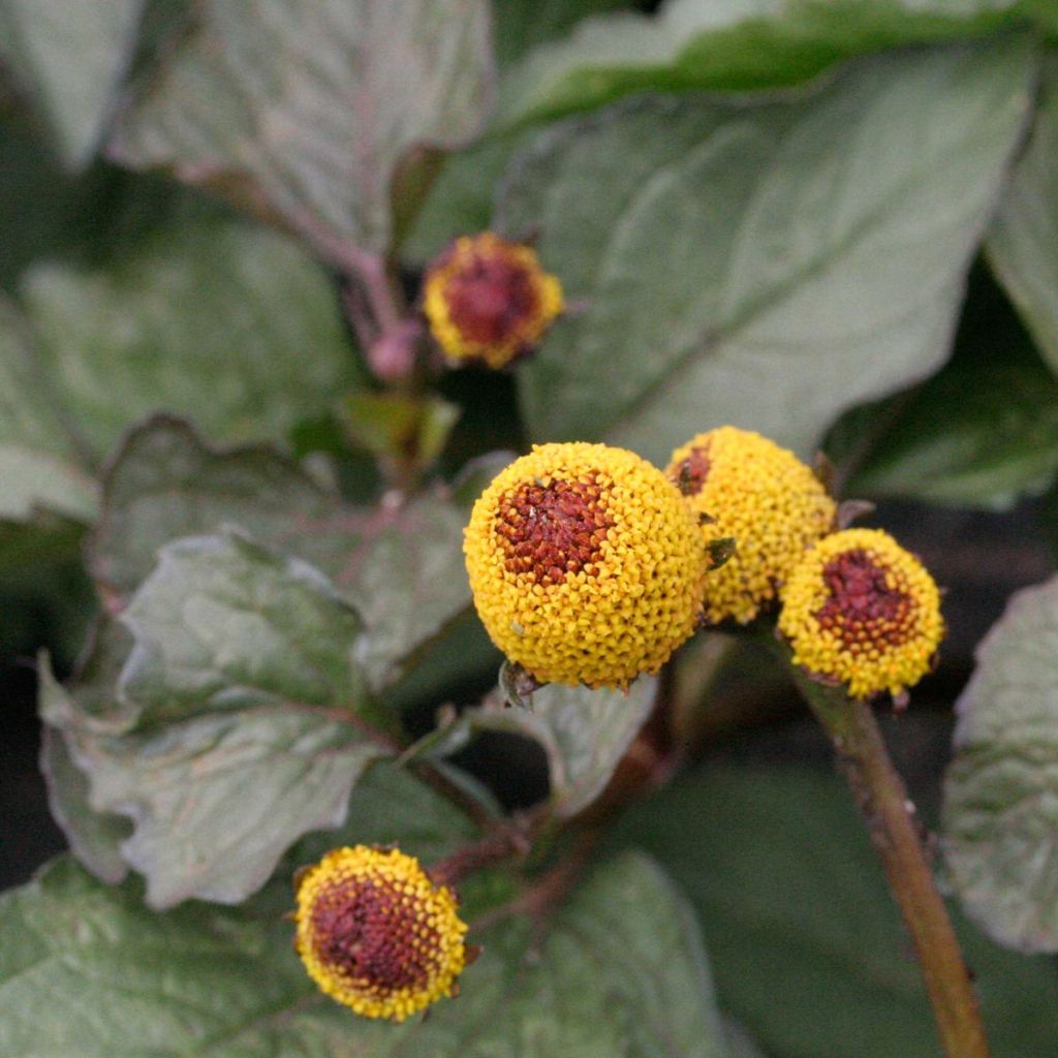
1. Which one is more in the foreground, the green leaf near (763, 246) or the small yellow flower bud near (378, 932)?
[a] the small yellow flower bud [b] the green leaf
a
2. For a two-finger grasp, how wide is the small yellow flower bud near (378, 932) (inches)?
0.5 in
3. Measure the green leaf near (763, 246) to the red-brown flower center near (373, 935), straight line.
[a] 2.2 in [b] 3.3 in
b
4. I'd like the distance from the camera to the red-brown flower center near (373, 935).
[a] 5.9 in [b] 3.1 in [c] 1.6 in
a
